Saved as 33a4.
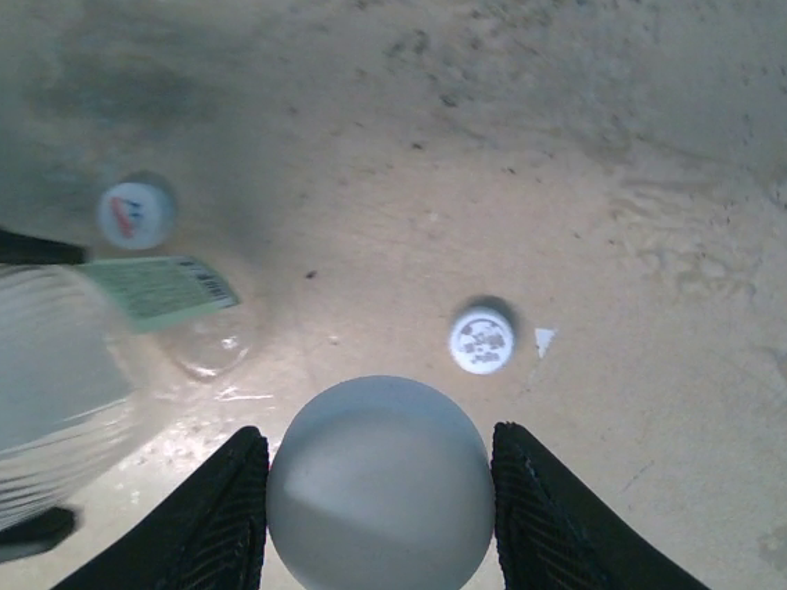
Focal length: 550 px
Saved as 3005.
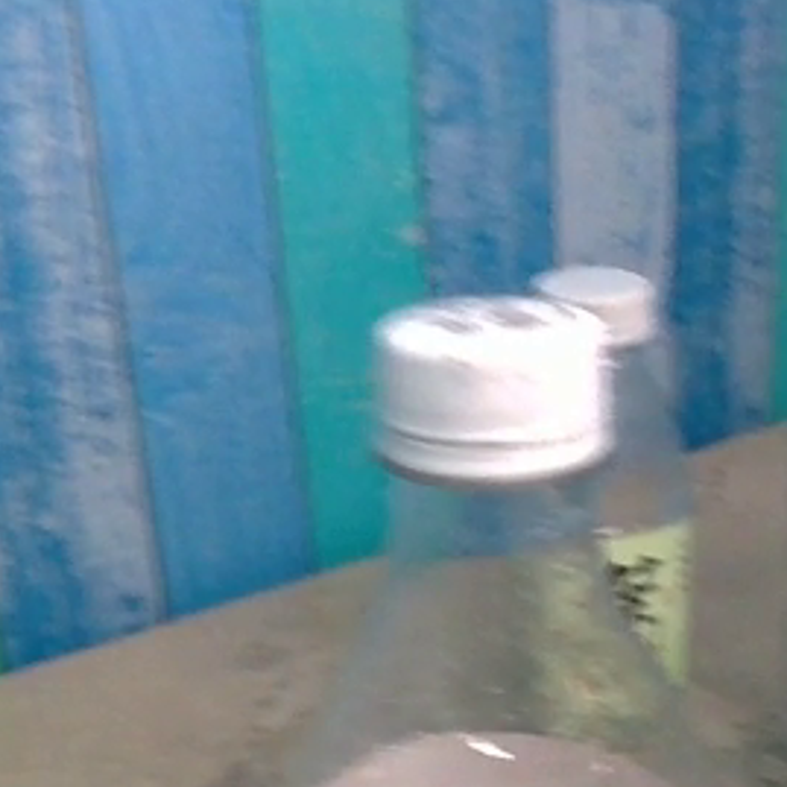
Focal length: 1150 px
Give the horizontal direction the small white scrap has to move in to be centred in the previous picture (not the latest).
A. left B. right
A
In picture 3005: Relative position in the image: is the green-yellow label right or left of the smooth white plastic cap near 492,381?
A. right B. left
A
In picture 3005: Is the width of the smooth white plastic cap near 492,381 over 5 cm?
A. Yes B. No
B
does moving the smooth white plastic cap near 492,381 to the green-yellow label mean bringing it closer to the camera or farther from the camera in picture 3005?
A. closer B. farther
B
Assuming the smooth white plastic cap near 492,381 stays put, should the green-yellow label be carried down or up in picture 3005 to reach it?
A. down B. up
B
